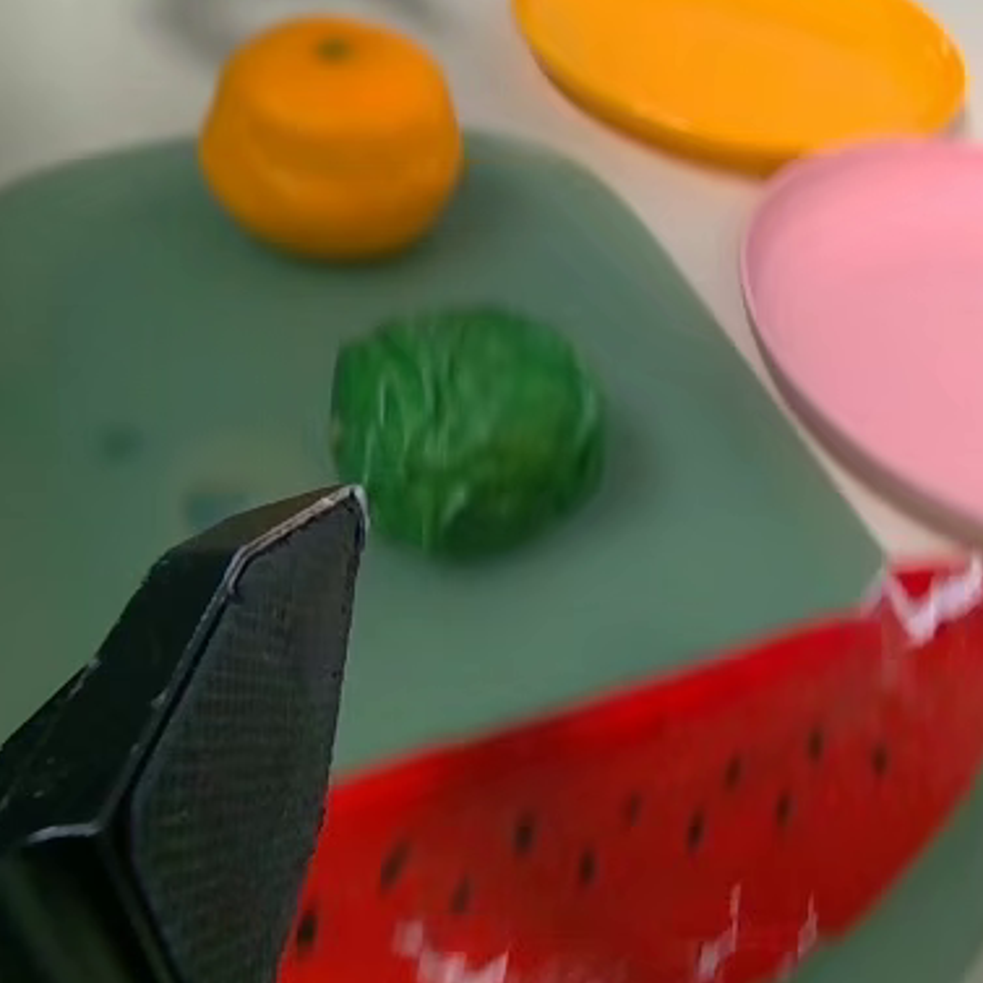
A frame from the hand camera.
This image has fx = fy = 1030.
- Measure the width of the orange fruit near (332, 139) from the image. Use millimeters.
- 68 mm
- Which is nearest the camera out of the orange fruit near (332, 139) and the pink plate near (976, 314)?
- The orange fruit
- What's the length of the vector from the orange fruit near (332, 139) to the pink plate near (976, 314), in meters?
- 0.220 m
